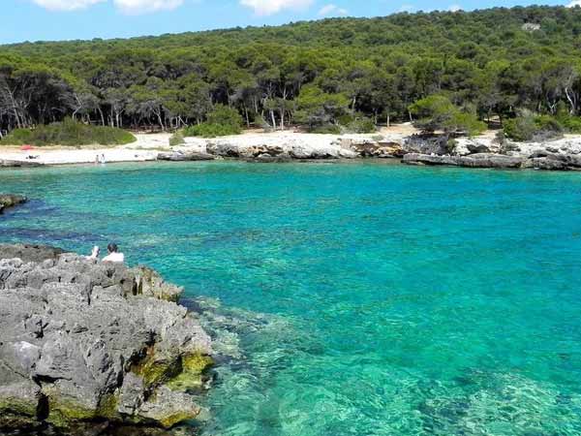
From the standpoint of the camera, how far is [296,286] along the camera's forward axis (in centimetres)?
1909

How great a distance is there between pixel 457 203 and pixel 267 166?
952 inches

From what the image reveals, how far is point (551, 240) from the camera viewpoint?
82.1 feet

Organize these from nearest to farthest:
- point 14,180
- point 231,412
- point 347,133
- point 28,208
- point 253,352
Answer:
point 231,412, point 253,352, point 28,208, point 14,180, point 347,133

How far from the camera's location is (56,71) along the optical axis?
73.8 m

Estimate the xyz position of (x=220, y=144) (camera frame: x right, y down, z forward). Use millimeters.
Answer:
(-7547, -7864, 61228)

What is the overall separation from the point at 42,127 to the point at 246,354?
62053 millimetres

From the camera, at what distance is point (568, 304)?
56.5 ft

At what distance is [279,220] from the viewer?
30.2 m

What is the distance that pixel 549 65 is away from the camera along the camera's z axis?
68.2 meters

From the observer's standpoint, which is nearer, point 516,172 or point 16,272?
point 16,272

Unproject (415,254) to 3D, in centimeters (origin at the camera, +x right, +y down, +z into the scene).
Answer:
(505, 146, 2286)

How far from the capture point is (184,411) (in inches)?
417

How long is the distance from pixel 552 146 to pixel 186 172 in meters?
32.6

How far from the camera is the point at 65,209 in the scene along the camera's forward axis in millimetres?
33757

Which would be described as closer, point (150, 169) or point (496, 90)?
point (150, 169)

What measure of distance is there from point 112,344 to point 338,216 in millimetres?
20469

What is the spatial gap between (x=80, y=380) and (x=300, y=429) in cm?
416

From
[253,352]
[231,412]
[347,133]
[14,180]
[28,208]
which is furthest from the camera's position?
[347,133]

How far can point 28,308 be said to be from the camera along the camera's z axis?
12.2 meters

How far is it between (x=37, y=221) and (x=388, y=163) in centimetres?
3416

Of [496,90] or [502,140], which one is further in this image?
[496,90]

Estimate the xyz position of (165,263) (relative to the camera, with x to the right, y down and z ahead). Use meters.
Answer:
(-4.86, 1.74, 22.06)
